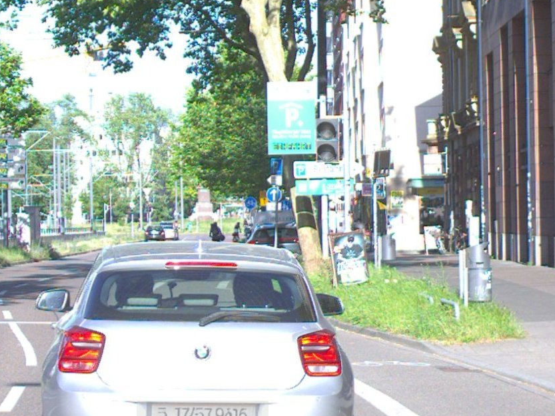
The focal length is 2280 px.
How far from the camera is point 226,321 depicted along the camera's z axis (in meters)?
11.9

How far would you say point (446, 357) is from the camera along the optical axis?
2685cm

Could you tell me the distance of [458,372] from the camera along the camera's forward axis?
24.1 m

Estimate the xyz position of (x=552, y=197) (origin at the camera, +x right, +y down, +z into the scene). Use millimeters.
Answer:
(7775, -304, 64456)

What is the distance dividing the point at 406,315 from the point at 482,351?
4.24 metres

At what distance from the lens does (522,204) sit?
2883 inches

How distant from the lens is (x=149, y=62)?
238 ft

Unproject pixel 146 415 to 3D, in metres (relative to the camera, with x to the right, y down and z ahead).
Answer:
(-0.67, 1.06, 11.76)

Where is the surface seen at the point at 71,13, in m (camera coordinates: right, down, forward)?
(-6.50, -6.10, 72.25)

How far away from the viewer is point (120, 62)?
237ft

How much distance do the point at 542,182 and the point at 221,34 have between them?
11912mm

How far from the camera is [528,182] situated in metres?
73.1

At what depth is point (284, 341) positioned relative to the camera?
39.0 ft

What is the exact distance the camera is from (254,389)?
40.5 feet
